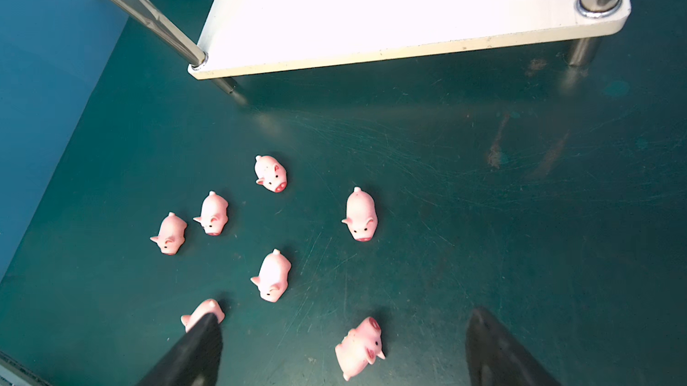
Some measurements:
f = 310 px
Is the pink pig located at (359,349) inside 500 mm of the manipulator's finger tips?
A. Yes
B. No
A
